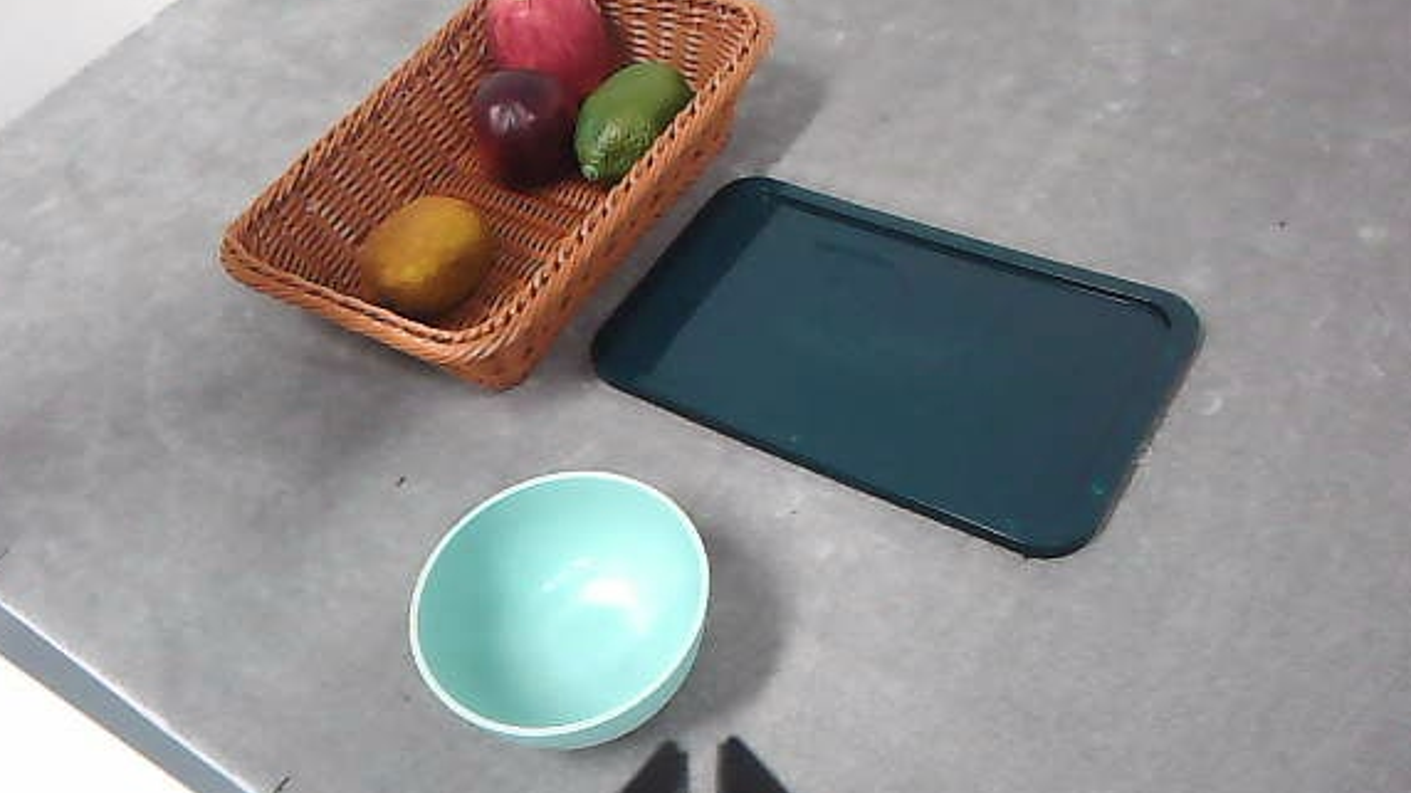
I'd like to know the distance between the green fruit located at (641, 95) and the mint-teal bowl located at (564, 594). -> ~29.1 cm
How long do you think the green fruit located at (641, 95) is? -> ~7.5 cm
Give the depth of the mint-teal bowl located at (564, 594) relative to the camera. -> ~48.7 cm
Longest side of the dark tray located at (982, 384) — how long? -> ~26.8 cm
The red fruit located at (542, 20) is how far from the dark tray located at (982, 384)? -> ~32.8 cm
